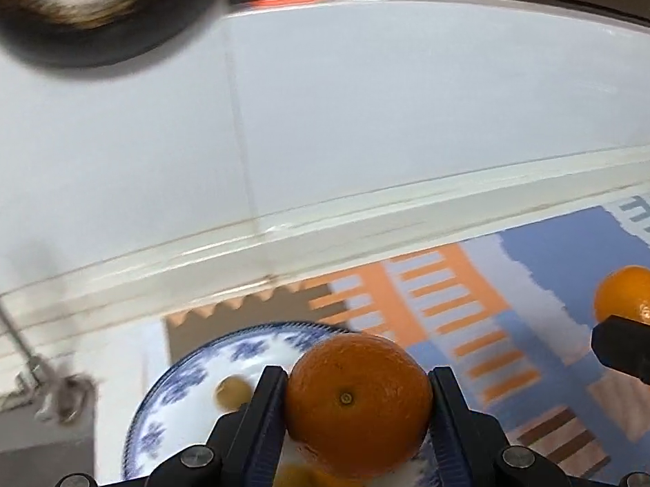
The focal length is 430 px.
Input: Tell me how wide the orange near (355, 394) is. In centimetres, please. A rough figure will do.
Output: That'd be about 4 cm.
Input: I'd like the distance from the camera to the curved faucet near (60, 394). In centimetres, please. A rough figure will do.
Output: That's 28 cm.
